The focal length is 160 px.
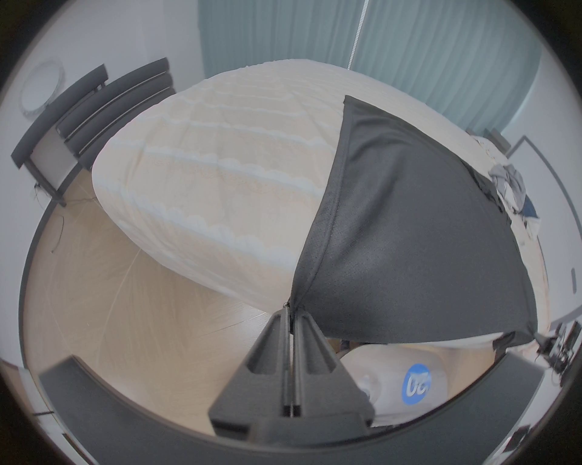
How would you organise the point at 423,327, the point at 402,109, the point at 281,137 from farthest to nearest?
the point at 402,109
the point at 281,137
the point at 423,327

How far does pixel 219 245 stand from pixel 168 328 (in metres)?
0.558

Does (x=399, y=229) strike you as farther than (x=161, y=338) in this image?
No

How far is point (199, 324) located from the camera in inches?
17.07

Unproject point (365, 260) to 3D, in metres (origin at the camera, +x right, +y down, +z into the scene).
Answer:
(0.068, 0.026, 0.135)

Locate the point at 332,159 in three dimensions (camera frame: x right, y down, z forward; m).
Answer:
(0.051, -0.089, 0.177)

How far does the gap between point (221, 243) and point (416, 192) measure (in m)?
0.237

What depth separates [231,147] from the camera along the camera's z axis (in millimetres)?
172

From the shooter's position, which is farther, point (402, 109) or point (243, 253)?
point (402, 109)

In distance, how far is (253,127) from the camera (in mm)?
198

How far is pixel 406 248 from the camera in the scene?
0.143 meters

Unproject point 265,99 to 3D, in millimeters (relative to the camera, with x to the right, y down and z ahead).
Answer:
(-52, -274, 261)

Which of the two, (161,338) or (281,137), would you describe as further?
(161,338)

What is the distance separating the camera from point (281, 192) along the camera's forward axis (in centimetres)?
14.9

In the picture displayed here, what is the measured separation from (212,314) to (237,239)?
1.531 feet

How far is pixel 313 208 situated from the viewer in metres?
0.144

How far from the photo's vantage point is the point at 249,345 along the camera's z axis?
430 millimetres

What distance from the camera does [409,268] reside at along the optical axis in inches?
5.43

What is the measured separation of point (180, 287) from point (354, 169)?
62.4 centimetres

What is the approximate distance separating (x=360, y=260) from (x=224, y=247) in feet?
0.404

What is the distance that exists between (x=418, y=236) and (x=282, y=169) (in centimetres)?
17.1

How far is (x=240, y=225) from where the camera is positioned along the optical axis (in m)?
0.135

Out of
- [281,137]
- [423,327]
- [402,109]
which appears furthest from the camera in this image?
[402,109]
